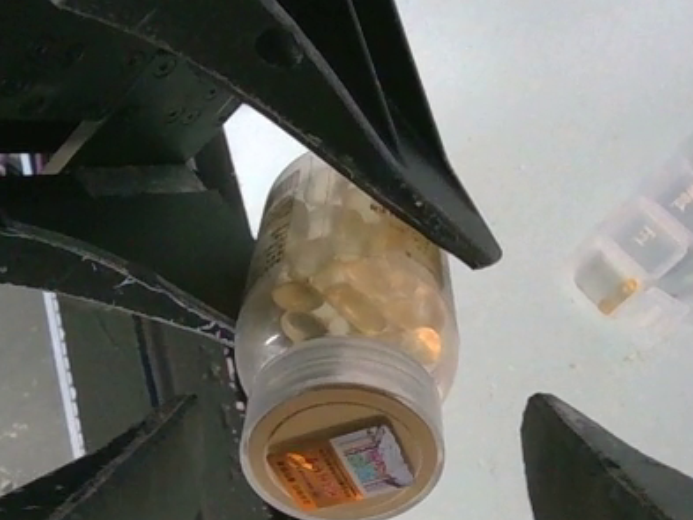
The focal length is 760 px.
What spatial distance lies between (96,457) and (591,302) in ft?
1.130

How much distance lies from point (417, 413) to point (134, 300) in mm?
83

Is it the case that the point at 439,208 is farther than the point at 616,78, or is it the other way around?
the point at 616,78

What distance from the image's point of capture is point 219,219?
0.221 metres

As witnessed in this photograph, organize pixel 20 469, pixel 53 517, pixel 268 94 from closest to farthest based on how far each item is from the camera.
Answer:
pixel 53 517 → pixel 268 94 → pixel 20 469

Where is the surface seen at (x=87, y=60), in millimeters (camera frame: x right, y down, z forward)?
(-53, -41, 160)

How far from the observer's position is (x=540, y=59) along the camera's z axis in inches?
17.79

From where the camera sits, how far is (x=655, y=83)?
42.3 cm

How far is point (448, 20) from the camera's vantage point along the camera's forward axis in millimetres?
481

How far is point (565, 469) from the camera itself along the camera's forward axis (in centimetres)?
11.4

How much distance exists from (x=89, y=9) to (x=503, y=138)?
35.0cm

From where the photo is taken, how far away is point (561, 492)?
0.115 metres

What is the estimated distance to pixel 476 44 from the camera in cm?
46.9

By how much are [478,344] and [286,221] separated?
10.28 inches

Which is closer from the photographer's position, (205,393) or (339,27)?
(339,27)

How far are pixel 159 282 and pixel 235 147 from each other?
34.2 centimetres

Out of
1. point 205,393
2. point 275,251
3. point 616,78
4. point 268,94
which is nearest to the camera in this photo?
point 268,94

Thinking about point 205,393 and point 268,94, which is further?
point 205,393

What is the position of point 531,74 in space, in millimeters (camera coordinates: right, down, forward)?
(109, -108, 451)

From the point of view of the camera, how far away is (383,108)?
7.06 inches

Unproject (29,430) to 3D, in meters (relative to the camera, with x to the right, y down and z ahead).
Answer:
(-0.219, 0.118, 0.519)

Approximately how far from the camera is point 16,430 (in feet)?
1.717

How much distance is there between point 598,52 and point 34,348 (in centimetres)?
41.8
